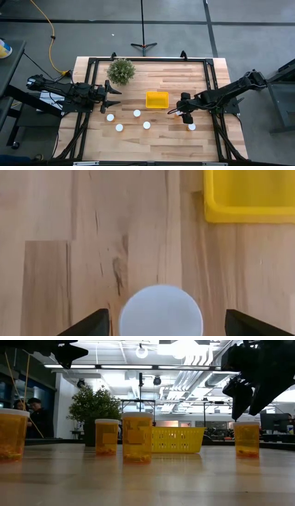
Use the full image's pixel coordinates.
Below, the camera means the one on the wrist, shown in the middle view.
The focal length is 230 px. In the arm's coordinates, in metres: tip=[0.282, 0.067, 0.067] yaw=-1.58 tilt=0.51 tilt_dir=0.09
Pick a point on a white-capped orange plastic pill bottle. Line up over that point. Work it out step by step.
White-capped orange plastic pill bottle: pixel (162, 327)
Going straight down, the gripper lands at: (170, 316)
Gap right in the picture: about -0.004 m
Gap up in the picture: about -0.005 m
Picture right, in the arm's axes = (cos(yaw), sin(yaw)) = (cos(-1.58), sin(-1.58)) = (-0.009, -1.000)
Picture up, in the arm's axes = (-sin(yaw), cos(yaw)) = (1.000, -0.009)
Move = gap right * picture right + gap up * picture up = -0.004 * (-0.009, -1.000) + (-0.005) * (1.000, -0.009) = (-0.005, 0.004) m
Target = tip + move = (0.282, 0.067) + (-0.005, 0.004) = (0.277, 0.071) m
Distance to move = sqrt((-0.005)^2 + 0.004^2) = 0.006 m
Lined up to begin with (within 0.02 m)? 0.006 < 0.02, so yes
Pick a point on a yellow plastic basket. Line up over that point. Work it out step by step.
Yellow plastic basket: pixel (259, 213)
Going straight down, the gripper lands at: (170, 316)
Gap right in the picture: about 0.054 m
Gap up in the picture: about 0.063 m
Picture right, in the arm's axes = (cos(yaw), sin(yaw)) = (cos(-1.58), sin(-1.58)) = (-0.009, -1.000)
Picture up, in the arm's axes = (-sin(yaw), cos(yaw)) = (1.000, -0.009)
Move = gap right * picture right + gap up * picture up = 0.054 * (-0.009, -1.000) + 0.063 * (1.000, -0.009) = (0.063, -0.055) m
Target = tip + move = (0.282, 0.067) + (0.063, -0.055) = (0.345, 0.012) m
Distance to move = sqrt(0.063^2 + (-0.055)^2) = 0.084 m
Lined up to begin with (within 0.02 m)? 0.084 >= 0.02, so no
